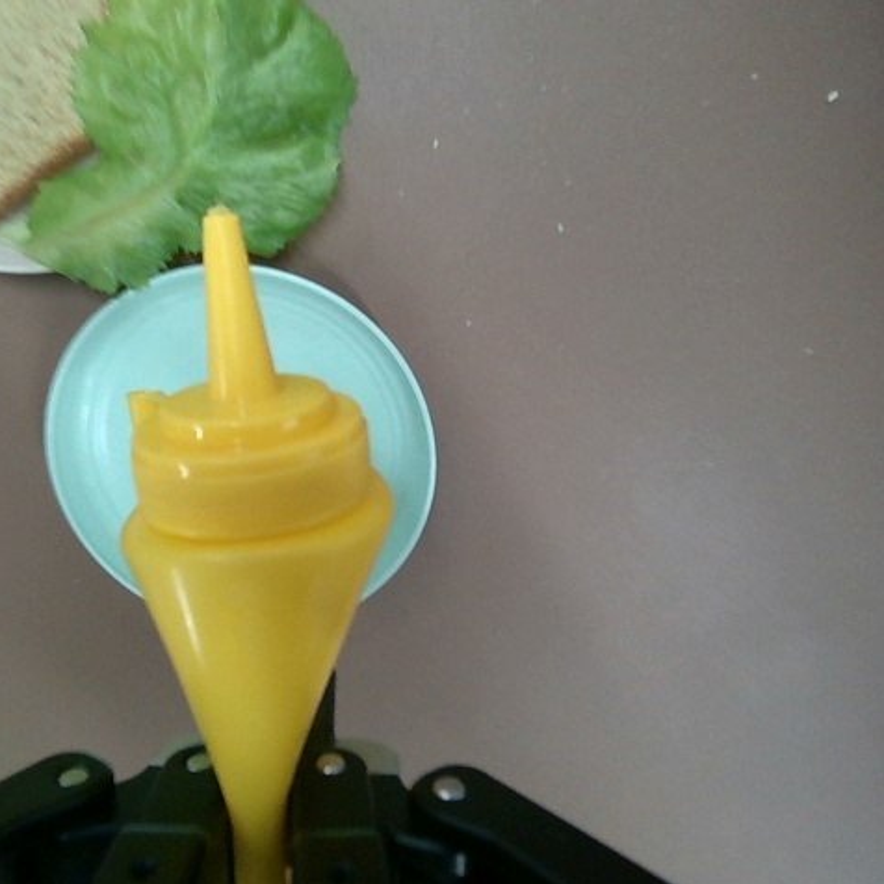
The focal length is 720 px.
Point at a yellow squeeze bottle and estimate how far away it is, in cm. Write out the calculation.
Pixel: (257, 528)
Opposite edges: (139, 586), (391, 501)
Apparent size = √((391 − 139)² + (586 − 501)²) = 266 px
Actual size ≈ 4.4 cm
Depth = focal length × actual size / apparent size = 720 × 4.4 / 266 = 11.9 cm
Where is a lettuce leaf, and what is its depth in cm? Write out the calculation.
Pixel: (212, 103)
Opposite edges: (75, 92), (328, 200)
Apparent size = √((328 − 75)² + (200 − 92)²) = 275 px
Actual size ≈ 10.9 cm
Depth = focal length × actual size / apparent size = 720 × 10.9 / 275 = 28.5 cm
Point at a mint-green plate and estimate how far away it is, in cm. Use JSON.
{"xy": [142, 342], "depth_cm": 36.2}
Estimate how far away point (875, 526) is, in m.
0.386
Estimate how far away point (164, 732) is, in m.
0.464
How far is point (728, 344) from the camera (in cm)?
35.6
